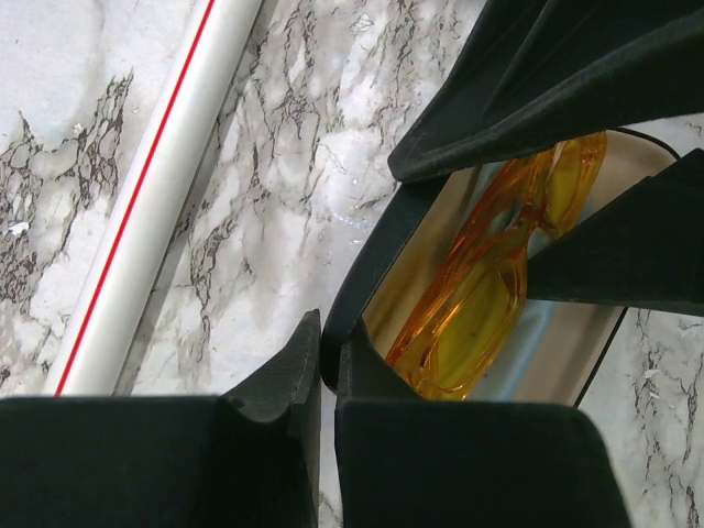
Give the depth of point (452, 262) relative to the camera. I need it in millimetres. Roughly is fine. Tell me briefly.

162 mm.

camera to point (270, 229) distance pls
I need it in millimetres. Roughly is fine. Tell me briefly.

Looks like 201 mm.

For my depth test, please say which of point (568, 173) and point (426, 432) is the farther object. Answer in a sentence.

I think point (568, 173).

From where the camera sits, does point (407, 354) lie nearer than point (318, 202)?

yes

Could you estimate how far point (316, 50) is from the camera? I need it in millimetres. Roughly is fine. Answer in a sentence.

That's 210 mm.

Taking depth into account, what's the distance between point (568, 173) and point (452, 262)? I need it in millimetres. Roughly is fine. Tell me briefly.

Just about 69 mm.

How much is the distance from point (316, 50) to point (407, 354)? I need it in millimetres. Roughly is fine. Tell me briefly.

Just about 154 mm.

